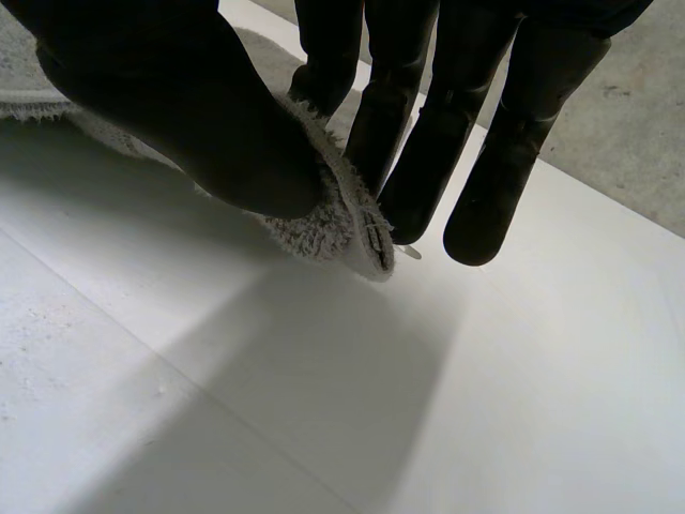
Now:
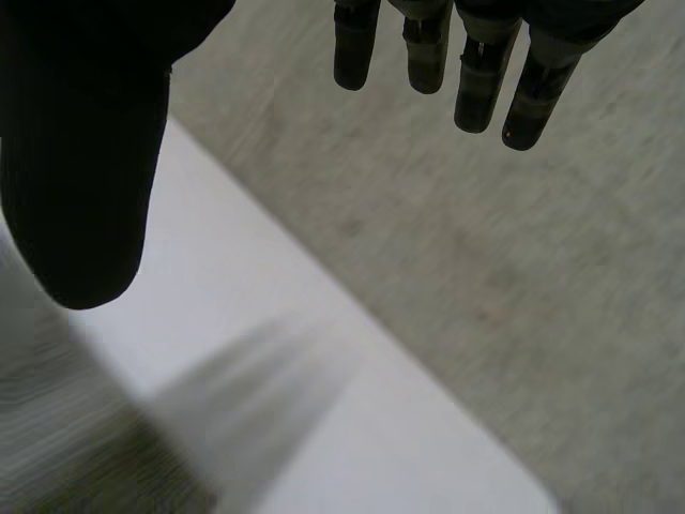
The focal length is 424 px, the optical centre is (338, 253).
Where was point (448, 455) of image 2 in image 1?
[601, 220]
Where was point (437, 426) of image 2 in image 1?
[582, 201]
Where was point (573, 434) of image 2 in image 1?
out of view
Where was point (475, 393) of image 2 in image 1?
[613, 175]
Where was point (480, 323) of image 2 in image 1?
[608, 98]
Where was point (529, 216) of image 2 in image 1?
out of view
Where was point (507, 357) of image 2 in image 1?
[646, 124]
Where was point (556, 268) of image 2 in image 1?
out of view
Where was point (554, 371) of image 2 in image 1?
out of view
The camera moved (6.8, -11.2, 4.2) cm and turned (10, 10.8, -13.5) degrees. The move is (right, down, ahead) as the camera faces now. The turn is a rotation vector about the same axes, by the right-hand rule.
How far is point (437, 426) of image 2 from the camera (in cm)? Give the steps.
Match in image 1: (582, 201)
Lens distortion: small
Without the rotation = (582, 201) rotated by (-10, -10.8, 13.5) degrees = (483, 321)
Shift in y = 321 - 426 = -105 px
Pixels from centre = 321 - 253 = 68 px
Depth = (focal length · move down - pixels from centre · move ahead) / shift = (424 · (-11.2) - 68 · 4.2) / (-105) = (-4748.8 - 285.6) / (-105) = -5034.4 / (-105) = 47.9 cm
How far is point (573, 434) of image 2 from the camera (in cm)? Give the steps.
Match in image 1: out of view, so can't triangulate
Depth ≈ 51.0 cm
